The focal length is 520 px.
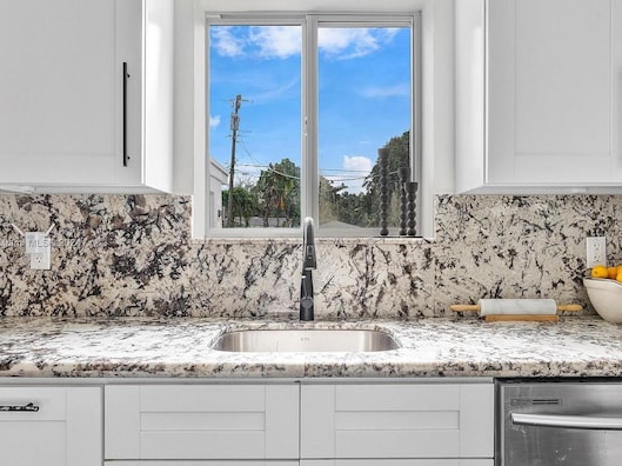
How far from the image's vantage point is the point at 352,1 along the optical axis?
2.11 meters

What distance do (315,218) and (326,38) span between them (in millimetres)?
777

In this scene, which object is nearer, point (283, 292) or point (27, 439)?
point (27, 439)

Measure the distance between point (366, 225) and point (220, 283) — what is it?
26.3 inches

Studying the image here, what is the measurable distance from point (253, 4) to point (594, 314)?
6.02 ft

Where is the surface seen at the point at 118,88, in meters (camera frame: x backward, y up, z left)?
(-1.60, 0.45, 0.60)

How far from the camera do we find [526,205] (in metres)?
2.02

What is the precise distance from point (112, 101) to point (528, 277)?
1629 millimetres

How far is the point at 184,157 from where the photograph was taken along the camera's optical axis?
2.01 meters

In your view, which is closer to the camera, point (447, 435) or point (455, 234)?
point (447, 435)

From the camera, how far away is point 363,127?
7.32 ft

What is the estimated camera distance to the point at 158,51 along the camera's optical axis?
1.78m

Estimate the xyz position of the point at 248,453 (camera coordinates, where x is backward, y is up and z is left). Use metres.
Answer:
(-1.31, -0.57, 0.16)

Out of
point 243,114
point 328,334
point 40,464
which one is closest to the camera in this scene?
point 40,464

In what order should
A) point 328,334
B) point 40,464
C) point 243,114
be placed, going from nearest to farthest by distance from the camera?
point 40,464, point 328,334, point 243,114

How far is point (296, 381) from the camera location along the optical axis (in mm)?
1333

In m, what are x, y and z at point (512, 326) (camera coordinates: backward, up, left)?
(-1.80, -0.33, -0.70)

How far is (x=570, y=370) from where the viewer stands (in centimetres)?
132

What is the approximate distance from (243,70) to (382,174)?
2.46ft

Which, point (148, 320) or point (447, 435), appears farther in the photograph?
point (148, 320)

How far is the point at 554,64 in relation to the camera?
166 cm

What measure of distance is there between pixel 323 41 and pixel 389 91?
354mm

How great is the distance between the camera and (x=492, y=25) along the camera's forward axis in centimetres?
166
